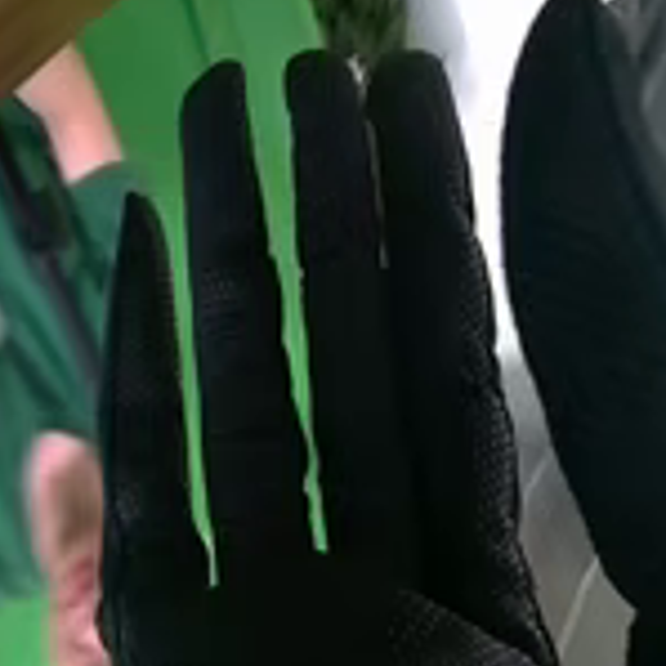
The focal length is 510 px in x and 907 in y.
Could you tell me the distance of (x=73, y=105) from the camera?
0.759 meters

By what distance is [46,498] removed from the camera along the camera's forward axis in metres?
0.680

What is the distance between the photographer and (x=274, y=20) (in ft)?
4.489

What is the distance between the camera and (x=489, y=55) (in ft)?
7.822

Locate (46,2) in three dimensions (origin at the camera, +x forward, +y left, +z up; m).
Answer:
(0.338, 0.195, 0.127)

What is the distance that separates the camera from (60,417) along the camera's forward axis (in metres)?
0.712

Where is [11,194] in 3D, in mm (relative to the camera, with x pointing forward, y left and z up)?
(391, 254, 62)

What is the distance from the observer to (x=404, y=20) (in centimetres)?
245.9

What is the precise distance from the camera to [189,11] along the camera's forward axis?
124.0 cm

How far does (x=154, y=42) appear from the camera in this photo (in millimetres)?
1182

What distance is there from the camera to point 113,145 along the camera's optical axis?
79.9cm
